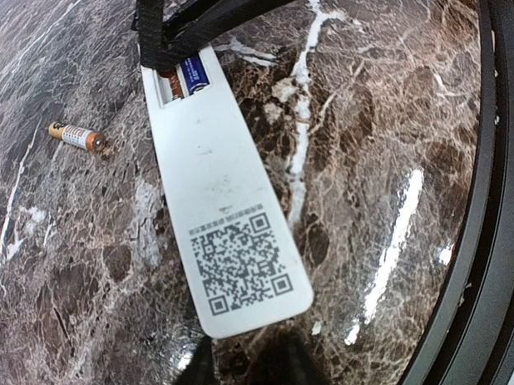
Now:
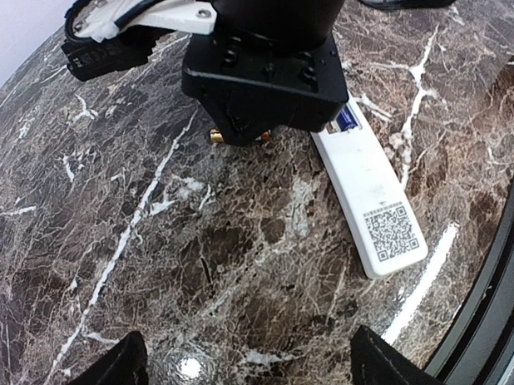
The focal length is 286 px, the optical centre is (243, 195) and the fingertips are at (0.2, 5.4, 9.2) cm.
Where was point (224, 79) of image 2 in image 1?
out of view
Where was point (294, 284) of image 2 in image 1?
[155, 335]
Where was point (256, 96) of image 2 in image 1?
out of view
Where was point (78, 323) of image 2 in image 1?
out of view
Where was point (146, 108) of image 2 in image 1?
[1, 131]
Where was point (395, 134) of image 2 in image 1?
[282, 81]
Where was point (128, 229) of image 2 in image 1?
out of view
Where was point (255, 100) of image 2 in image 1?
out of view
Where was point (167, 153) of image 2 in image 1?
[15, 180]
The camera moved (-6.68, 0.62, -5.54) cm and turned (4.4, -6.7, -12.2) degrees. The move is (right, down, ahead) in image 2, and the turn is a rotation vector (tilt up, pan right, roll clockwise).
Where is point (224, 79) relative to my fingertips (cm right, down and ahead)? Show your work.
Same point in image 1: out of view, so can't triangulate
Depth by eye ≈ 9.5 cm
Right of the camera ≈ -0.7 cm
Down from the camera ≈ -4.1 cm
Offset = (right, down, depth) - fingertips = (-0.7, -4.1, 9.5) - (0.2, 5.4, 9.2) = (-0.9, -9.5, 0.3) cm
Would closing now pinch that exact spot? no
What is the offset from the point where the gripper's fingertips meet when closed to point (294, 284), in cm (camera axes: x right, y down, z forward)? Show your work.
Same point in image 1: (155, 335)
Lens distortion: too large to triangulate
Depth by eye ≈ 16.0 cm
Right of the camera ≈ 3.0 cm
Down from the camera ≈ 5.2 cm
Offset = (right, down, depth) - fingertips = (3.0, 5.2, 16.0) - (0.2, 5.4, 9.2) = (2.8, -0.2, 6.8) cm
Would closing now pinch that exact spot? no
